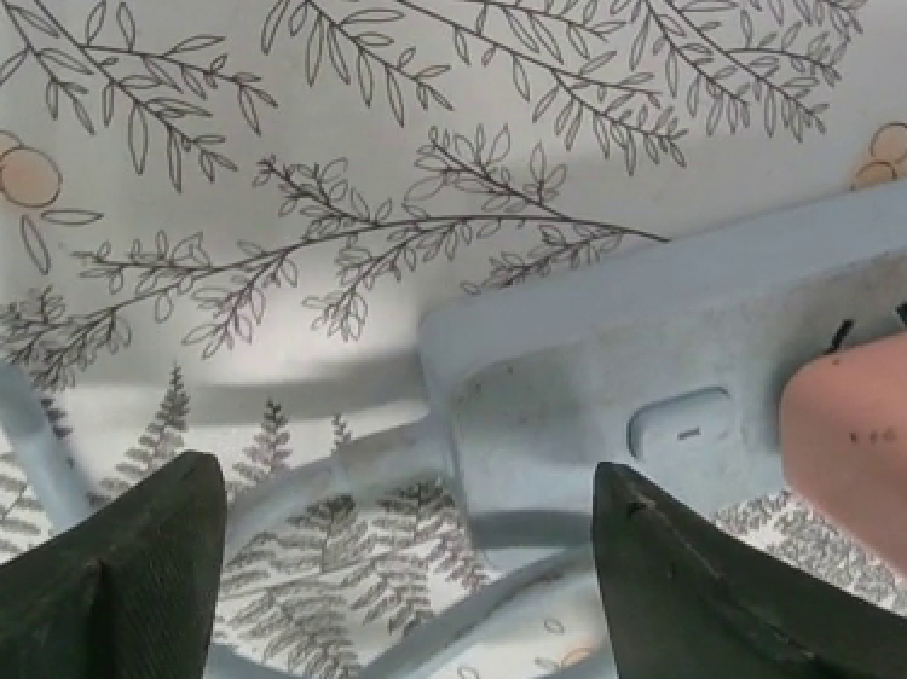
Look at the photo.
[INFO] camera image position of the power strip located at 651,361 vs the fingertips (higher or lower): higher
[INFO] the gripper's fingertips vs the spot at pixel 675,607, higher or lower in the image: higher
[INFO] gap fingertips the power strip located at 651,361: 0.043 meters
